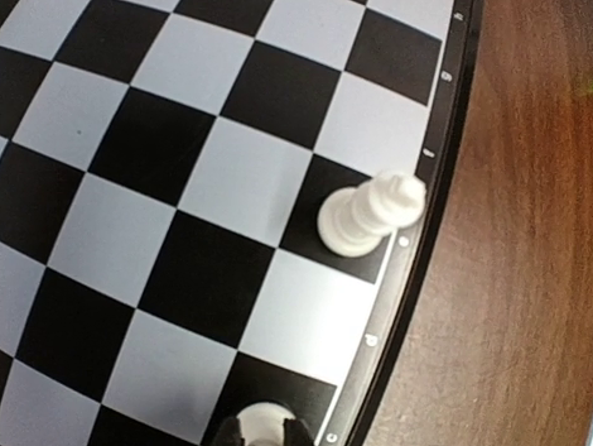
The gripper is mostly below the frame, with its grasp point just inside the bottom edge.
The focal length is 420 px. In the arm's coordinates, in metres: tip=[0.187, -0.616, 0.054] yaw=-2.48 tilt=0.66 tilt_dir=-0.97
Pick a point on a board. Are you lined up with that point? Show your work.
Board: pixel (160, 154)
Going straight down, the gripper lands at: (262, 427)
Gap right in the image ≈ -0.032 m
Gap up in the image ≈ 0.077 m
Image right, in the arm's axes = (cos(yaw), sin(yaw)) = (cos(-2.48), sin(-2.48)) = (-0.789, -0.614)
Image up, in the arm's axes = (-sin(yaw), cos(yaw)) = (0.614, -0.789)
Move = gap right × image right + gap up × image up = -0.032 × (-0.789, -0.614) + 0.077 × (0.614, -0.789) = (0.073, -0.041) m
Goal = tip + move = (0.187, -0.616) + (0.073, -0.041) = (0.260, -0.657) m
Distance to move = √(0.073² + (-0.041)²) = 0.084 m
Lined up (within 0.02 m)? 0.084 ≥ 0.02, so no
